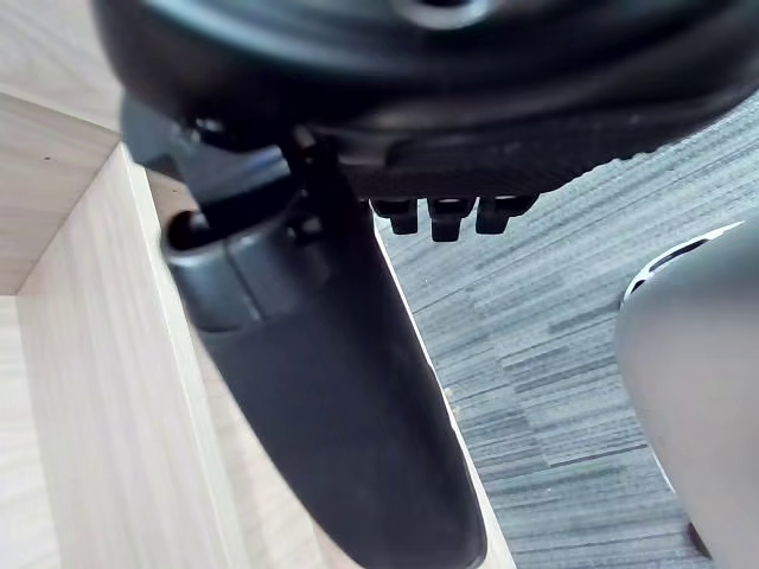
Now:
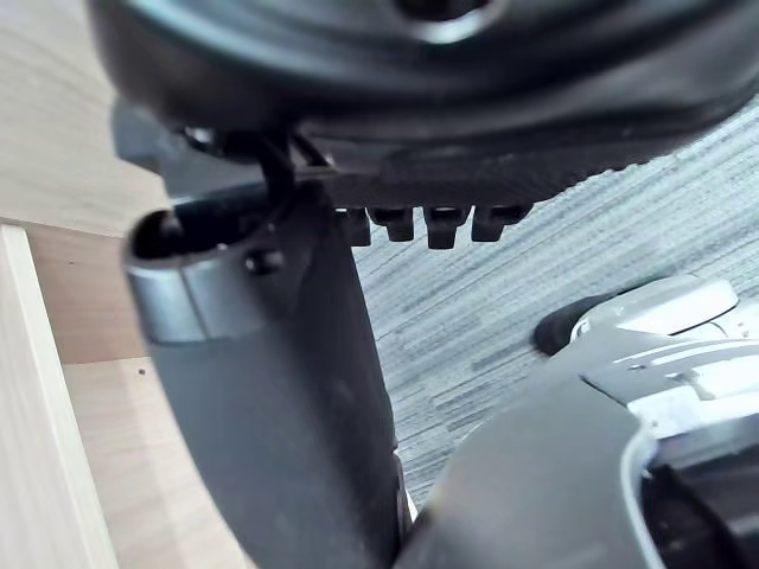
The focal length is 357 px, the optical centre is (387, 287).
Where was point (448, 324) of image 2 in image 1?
[526, 283]
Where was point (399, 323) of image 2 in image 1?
[470, 280]
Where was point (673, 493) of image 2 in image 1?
out of view
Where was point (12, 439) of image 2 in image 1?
[129, 342]
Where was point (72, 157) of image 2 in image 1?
hidden
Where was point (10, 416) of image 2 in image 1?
[128, 321]
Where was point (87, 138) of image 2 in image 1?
hidden
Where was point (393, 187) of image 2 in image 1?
on the gripper
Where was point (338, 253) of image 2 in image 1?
on the gripper
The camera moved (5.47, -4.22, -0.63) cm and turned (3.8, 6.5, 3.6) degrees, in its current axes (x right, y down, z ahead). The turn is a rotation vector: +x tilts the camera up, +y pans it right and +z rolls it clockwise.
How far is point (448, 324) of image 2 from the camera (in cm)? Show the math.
In image 1: (526, 283)
Lens distortion: small
With the camera's turn undone = (526, 283) rotated by (-3.8, -6.5, -3.6) degrees = (481, 299)
Disparity in x = 481 − 448 = 33 px
Pixels from centre = 481 − 387 = 94 px
Depth = (focal length × move right − pixels from centre × move ahead) ÷ disparity = (357 × 5.47 − 94 × (-0.63)) ÷ 33 = (1952.79 − (-59.22)) ÷ 33 = 2012.01 ÷ 33 = 61.0 cm
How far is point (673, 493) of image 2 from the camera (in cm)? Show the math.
In image 1: out of view, so can't triangulate
Depth ≈ 6.1 cm
